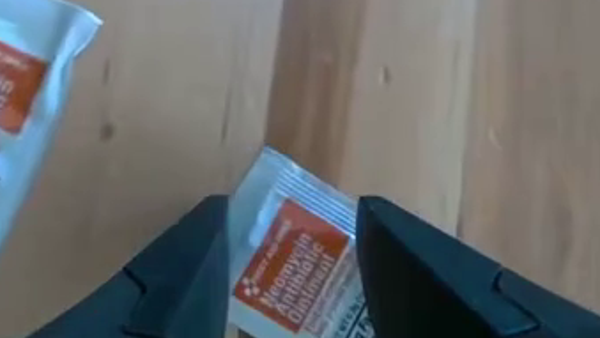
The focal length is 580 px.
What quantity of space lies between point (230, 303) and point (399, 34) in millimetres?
62

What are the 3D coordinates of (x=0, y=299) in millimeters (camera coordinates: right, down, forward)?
(-51, 22, 94)

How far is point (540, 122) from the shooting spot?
0.417ft

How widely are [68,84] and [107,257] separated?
31 mm

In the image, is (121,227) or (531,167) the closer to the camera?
(121,227)

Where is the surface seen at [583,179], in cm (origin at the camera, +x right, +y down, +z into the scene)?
(6.0, 0.2, 13.0)

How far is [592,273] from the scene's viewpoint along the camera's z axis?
0.131 m

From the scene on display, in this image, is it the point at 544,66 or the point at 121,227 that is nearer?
the point at 121,227

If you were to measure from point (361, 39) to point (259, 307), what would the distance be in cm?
5.5

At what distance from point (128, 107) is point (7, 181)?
0.95 inches

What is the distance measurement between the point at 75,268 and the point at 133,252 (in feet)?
0.034

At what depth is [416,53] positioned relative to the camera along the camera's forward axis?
118 mm

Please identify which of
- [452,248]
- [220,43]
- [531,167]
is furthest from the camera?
[531,167]

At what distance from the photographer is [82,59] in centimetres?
9.7

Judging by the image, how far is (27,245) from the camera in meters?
0.095

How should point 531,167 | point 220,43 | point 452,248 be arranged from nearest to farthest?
point 452,248 → point 220,43 → point 531,167

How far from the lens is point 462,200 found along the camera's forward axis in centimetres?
12.1

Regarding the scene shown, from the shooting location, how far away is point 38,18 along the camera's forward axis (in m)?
0.095

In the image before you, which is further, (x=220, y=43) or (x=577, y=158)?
(x=577, y=158)

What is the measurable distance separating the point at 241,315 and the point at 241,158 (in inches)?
1.13

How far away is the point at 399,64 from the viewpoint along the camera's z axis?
0.117 m

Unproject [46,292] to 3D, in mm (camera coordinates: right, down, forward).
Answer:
(-43, 21, 97)

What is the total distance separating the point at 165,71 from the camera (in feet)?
0.335
